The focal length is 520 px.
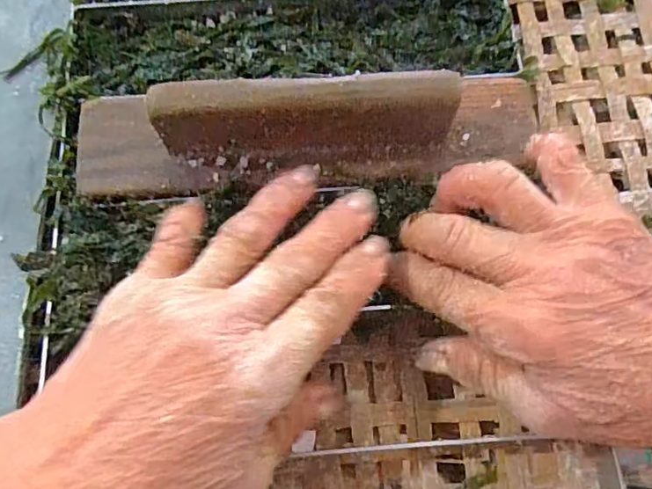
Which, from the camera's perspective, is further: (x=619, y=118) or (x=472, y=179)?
(x=619, y=118)

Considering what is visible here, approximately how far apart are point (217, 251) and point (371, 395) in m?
0.107

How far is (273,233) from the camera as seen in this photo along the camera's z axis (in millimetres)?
209

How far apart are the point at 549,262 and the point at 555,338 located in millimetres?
27

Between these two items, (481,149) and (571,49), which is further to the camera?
(571,49)

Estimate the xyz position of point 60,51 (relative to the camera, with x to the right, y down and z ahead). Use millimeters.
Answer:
(-142, -103, 283)

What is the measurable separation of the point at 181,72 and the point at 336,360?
17.7 centimetres

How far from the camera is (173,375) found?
0.162 m

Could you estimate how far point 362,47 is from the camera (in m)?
0.295

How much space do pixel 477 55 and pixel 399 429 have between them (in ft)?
0.654

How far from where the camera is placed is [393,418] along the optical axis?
245 mm

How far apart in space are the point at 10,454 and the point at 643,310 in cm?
21.0

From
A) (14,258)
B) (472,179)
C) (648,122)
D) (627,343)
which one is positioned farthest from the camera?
(648,122)

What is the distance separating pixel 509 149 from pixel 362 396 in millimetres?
139

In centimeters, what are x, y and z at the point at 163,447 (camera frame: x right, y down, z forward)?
(-4.8, 6.0, 15.5)

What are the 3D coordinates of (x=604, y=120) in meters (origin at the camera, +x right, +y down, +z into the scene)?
(0.153, -0.068, 0.285)

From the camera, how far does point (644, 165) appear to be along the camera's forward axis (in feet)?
0.906

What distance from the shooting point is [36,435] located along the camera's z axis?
15.9cm

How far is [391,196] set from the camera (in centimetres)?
25.2

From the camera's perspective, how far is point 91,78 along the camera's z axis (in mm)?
279

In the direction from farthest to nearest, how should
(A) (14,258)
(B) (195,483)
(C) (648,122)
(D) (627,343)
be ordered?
(C) (648,122) > (A) (14,258) > (D) (627,343) > (B) (195,483)

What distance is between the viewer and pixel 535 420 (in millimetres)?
199

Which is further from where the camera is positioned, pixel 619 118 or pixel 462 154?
pixel 619 118
